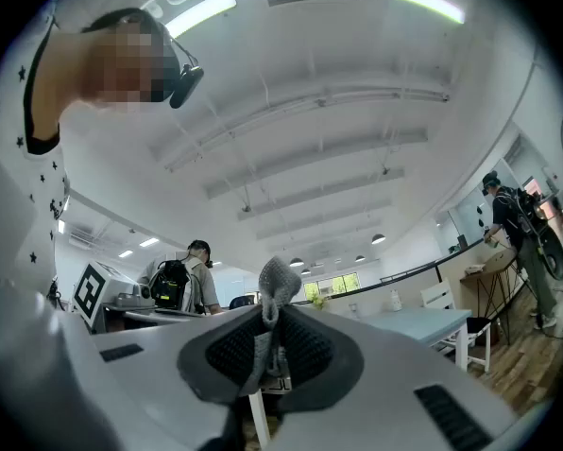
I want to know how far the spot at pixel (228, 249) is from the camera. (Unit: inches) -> 148.1 in.
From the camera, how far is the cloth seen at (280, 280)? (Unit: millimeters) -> 101 mm.
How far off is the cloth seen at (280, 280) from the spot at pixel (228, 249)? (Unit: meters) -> 3.997 m.
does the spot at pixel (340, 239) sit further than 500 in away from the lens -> No.
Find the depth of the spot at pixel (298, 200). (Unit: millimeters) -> 4070 mm.
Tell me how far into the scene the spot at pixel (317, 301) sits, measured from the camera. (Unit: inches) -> 44.6 in.
